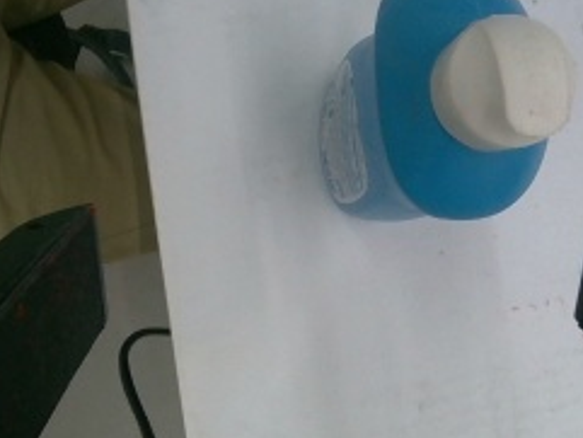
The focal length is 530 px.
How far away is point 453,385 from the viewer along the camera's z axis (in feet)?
1.052

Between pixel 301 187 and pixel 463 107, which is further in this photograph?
pixel 301 187

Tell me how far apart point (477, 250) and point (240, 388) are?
0.164m

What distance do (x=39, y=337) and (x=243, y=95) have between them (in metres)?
0.252

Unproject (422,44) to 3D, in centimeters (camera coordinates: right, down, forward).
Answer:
(3.6, -4.8, 14.3)

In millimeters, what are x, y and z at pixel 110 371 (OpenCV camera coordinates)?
(-322, 270, 945)

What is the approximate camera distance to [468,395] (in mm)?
321

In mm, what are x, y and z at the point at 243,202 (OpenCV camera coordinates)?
(-28, -10, 311)

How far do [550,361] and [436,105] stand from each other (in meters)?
0.253

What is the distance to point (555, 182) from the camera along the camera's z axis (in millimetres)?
322

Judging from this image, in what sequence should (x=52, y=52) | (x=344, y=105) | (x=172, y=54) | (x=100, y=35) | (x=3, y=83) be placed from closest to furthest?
(x=344, y=105) < (x=172, y=54) < (x=3, y=83) < (x=52, y=52) < (x=100, y=35)

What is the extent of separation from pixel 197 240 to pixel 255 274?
0.040 meters

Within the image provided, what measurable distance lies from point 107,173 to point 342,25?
21.8 centimetres

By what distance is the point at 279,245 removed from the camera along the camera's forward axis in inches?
12.33

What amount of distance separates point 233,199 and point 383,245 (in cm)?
9.3

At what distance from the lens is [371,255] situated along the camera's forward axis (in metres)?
0.316

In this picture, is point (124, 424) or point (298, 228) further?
point (124, 424)

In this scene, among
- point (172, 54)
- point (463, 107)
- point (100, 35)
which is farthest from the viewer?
point (100, 35)

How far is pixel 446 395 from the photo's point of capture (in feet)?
1.052

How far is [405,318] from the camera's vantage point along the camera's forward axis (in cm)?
31.8

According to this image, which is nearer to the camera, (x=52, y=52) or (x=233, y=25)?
(x=233, y=25)

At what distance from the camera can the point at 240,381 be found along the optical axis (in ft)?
1.029

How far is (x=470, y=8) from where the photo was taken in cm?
14.4
